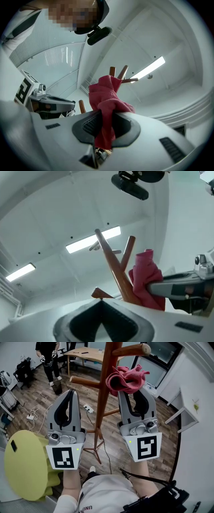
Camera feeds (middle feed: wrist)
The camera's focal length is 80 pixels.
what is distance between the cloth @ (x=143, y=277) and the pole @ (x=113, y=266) ~0.09 m
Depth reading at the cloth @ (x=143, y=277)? Somewhere near 0.14 m.
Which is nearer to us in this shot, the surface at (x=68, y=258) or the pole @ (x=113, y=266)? The pole @ (x=113, y=266).
